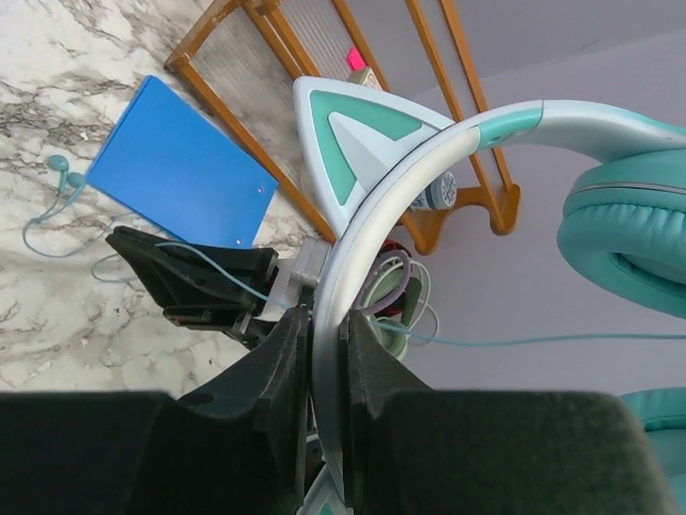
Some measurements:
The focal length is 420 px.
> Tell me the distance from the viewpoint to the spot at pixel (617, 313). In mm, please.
Maybe 726 mm.
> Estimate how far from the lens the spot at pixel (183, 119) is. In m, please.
Roughly 0.541 m from the viewpoint.
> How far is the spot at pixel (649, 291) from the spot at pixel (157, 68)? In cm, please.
Straight line: 56.6 cm.
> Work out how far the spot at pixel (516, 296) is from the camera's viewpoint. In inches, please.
It's about 32.5 in away.
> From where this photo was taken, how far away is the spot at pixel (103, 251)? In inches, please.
Close to 18.5 in.
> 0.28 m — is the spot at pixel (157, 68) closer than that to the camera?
nope
